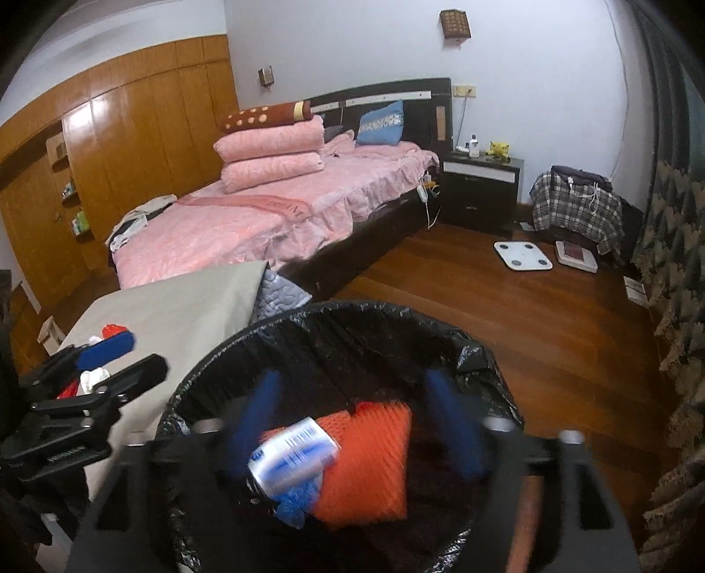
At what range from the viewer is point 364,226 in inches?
47.38

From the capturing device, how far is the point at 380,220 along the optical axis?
128.7 cm

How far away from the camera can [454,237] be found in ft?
4.999

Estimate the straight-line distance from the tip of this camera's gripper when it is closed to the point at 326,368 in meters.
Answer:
0.225

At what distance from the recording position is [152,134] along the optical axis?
2029 mm

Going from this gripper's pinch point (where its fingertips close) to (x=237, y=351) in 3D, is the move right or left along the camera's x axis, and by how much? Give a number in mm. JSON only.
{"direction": "left", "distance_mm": 143}

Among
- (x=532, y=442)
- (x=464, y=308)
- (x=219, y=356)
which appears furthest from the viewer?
(x=464, y=308)

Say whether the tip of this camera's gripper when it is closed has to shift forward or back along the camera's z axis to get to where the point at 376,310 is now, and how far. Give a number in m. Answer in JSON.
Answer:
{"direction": "forward", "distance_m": 0.184}

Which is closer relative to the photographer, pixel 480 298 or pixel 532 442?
pixel 532 442

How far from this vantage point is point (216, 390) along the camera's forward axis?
28.1cm

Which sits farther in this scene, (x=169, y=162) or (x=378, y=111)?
(x=169, y=162)

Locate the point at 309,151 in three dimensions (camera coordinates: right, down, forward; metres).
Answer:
(-0.239, -0.824, 1.322)

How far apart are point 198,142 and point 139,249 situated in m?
2.609

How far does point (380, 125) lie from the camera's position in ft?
5.327

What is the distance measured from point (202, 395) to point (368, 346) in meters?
0.210

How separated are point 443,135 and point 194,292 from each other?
1.862 metres

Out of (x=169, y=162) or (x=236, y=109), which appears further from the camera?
(x=236, y=109)

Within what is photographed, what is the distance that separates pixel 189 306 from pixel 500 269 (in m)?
1.326

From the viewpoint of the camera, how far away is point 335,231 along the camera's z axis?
1.083m

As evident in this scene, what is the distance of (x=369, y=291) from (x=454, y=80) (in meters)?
1.617

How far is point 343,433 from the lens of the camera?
296 millimetres

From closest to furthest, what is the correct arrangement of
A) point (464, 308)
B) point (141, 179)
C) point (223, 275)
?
point (223, 275)
point (464, 308)
point (141, 179)

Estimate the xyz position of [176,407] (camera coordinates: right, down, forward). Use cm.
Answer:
(-19.0, 11.5, 22.9)

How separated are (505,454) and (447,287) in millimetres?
1176

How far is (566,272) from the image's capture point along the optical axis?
111.6cm

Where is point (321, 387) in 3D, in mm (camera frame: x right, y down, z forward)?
(-42, 116, 348)

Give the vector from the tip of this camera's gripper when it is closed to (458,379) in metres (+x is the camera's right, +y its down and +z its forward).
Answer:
(0.092, 0.034, 0.092)
